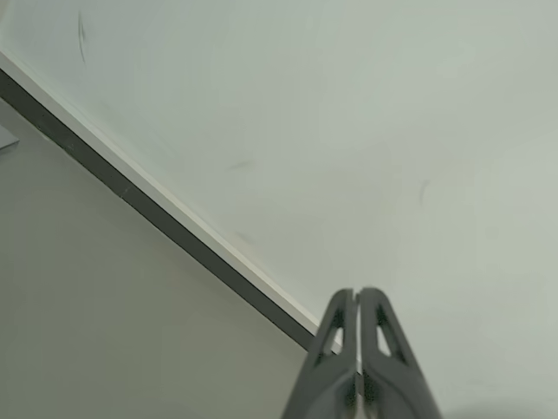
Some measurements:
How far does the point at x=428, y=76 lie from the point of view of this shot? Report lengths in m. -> 0.530m or so.
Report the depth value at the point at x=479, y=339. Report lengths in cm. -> Approximately 66.6cm.
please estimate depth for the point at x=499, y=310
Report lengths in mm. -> Roughly 630mm.
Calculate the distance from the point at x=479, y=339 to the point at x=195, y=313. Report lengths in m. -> It comes to 0.482m.
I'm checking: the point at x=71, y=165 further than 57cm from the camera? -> yes
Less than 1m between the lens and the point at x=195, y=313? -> yes
